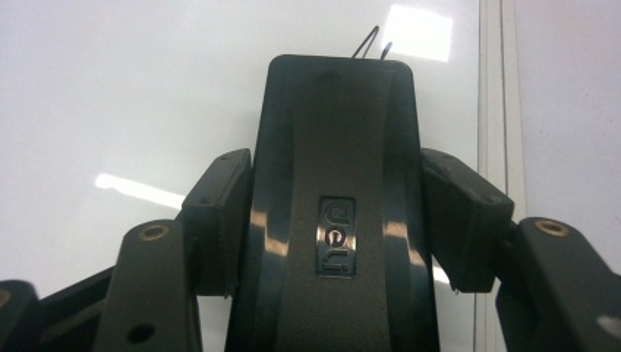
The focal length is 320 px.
Give a pixel on a black eraser, and its distance along the optical axis in inches.
(339, 213), 3 inches
Where along the depth axis is the point at (491, 103), counting from the camera (inches)? Round it. Tell me briefly.
Around 5 inches.
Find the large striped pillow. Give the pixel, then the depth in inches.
I can't spot any large striped pillow.
Give me the range from the camera to the point at (97, 151). (in inches) Round it. Tell me briefly.
Around 5 inches.
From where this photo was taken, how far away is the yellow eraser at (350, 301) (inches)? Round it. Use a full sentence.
This image doesn't seem to have a yellow eraser in it.
